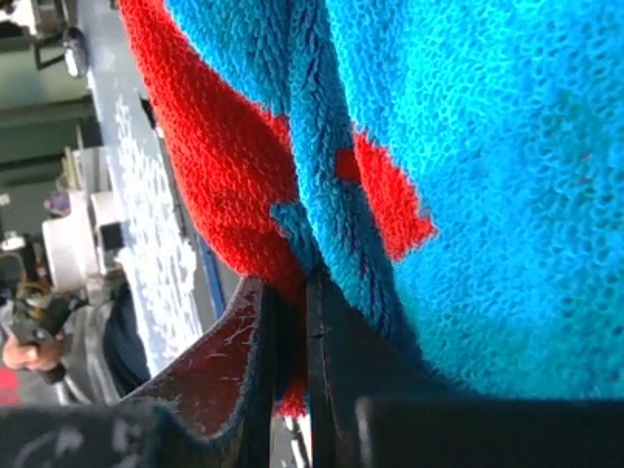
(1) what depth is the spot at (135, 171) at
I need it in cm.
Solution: The camera is 51.2 centimetres from the spot at (135, 171).
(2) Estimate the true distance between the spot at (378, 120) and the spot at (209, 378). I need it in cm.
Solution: The distance is about 4.3 centimetres.
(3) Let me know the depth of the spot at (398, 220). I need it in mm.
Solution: Roughly 101 millimetres from the viewpoint.
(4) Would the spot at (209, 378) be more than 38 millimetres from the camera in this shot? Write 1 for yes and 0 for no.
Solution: 1
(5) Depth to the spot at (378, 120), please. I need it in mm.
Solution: The spot at (378, 120) sits about 98 millimetres away.
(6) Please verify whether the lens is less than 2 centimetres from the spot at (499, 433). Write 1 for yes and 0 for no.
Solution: 0
